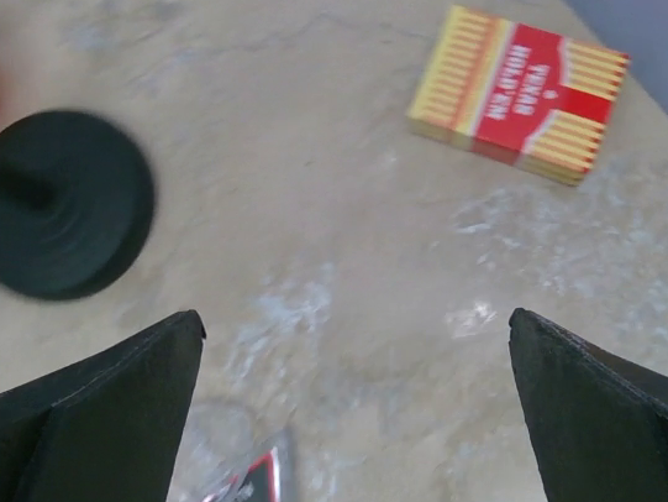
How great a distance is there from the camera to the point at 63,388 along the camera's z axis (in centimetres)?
9.0

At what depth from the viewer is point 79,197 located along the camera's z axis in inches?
11.47

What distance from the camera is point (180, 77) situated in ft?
1.033

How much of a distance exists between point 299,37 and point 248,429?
0.707ft

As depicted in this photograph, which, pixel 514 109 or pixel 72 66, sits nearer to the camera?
pixel 514 109

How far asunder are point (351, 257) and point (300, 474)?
0.110m

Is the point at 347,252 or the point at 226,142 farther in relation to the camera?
the point at 226,142

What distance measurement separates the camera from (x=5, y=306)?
30.5cm

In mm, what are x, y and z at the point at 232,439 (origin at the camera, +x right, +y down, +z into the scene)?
(-51, 95, 270)

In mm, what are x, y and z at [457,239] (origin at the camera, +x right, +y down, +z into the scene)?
(63, -6, 272)

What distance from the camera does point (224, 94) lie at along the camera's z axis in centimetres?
30.8

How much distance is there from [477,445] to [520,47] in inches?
7.71

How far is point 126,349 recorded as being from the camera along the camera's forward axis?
0.112 m

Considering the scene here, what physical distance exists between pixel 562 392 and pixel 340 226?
18.4 centimetres

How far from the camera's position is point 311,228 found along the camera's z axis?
285 millimetres

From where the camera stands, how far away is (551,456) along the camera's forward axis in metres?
0.115

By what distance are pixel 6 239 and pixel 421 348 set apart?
228 mm

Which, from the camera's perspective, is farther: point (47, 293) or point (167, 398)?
point (47, 293)

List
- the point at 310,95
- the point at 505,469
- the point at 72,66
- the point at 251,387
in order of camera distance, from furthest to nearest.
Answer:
the point at 72,66
the point at 310,95
the point at 251,387
the point at 505,469

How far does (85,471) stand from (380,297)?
197 millimetres

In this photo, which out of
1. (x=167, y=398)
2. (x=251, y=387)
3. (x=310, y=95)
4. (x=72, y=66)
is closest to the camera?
(x=167, y=398)

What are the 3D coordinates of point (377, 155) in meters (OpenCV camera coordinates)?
(0.023, -0.051, 0.287)

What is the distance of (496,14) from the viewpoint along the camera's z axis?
0.291m
